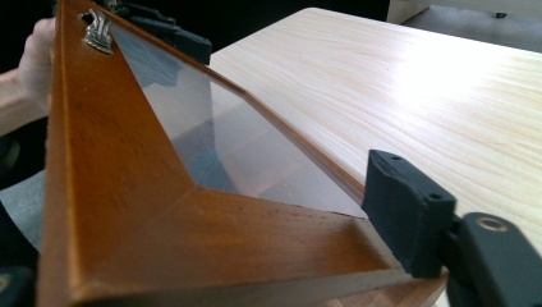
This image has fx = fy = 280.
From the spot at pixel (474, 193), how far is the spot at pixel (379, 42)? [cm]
Just about 31.9 centimetres.

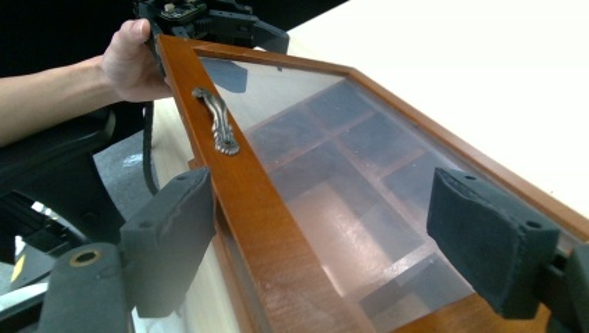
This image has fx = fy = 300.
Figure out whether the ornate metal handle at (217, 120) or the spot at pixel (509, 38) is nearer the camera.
The ornate metal handle at (217, 120) is nearer the lens.

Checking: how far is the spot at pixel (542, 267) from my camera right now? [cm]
It's roughly 6.7 centimetres from the lens.

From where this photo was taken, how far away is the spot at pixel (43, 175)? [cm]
It's about 39.6 centimetres away.

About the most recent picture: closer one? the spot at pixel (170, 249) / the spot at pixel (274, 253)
That's the spot at pixel (170, 249).

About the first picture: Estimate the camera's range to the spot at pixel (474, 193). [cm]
Around 24.6 centimetres.

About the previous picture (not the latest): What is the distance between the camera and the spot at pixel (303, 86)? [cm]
It's about 42.8 centimetres away.

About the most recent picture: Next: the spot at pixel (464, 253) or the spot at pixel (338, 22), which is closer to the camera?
The closer one is the spot at pixel (464, 253).

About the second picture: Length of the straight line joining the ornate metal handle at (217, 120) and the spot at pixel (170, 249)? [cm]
Roughly 10.9 centimetres in a straight line.

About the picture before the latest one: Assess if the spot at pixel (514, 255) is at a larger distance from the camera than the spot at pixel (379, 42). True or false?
false

